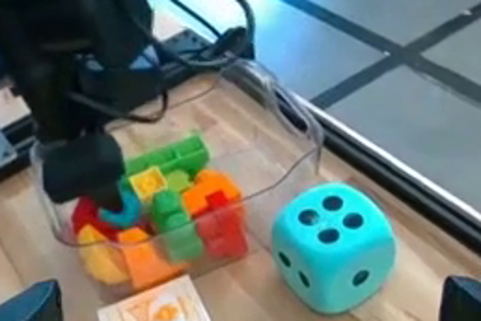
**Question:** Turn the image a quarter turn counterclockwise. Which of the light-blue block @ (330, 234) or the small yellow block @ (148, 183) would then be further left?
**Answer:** the small yellow block

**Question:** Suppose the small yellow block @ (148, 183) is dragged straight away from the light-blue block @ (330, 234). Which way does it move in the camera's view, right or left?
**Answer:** left

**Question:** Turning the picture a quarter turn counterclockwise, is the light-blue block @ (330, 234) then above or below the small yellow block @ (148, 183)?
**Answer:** above

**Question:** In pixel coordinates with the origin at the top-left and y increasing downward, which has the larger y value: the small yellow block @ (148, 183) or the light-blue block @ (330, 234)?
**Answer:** the light-blue block

